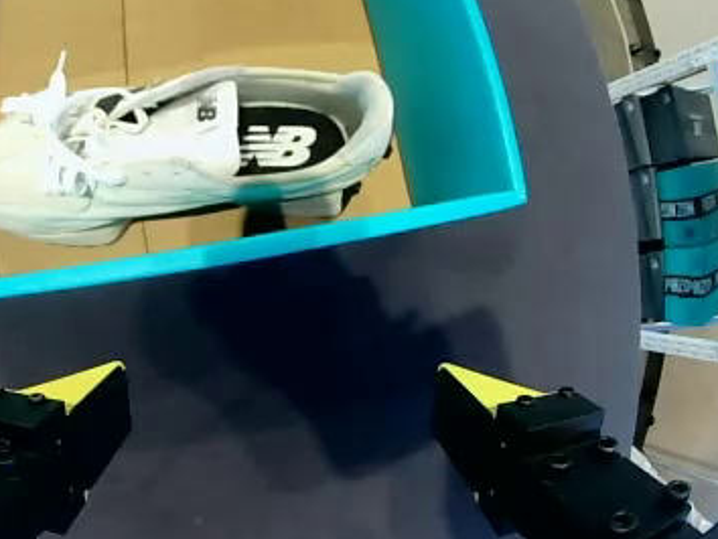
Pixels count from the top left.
Question: If I'm looking through this camera, how far away is the spot at pixel x=607, y=311 (cm)? A rough figure will do. Return JSON.
Answer: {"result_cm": 44}

Question: What's the depth of the shoe at x=173, y=152 in this frame (cm)? A rough figure will do. Return JSON.
Answer: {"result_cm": 19}

Question: What's the straight distance from the shoe at x=173, y=152 over to the spot at pixel x=110, y=248 (cm)? A rough figure will do. Return JSON.
Answer: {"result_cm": 13}

Question: Need the camera-distance difference: the spot at pixel x=86, y=225 minus the spot at pixel x=41, y=122. Answer in cm. A rough figure will do. Return JSON.
Answer: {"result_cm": 5}

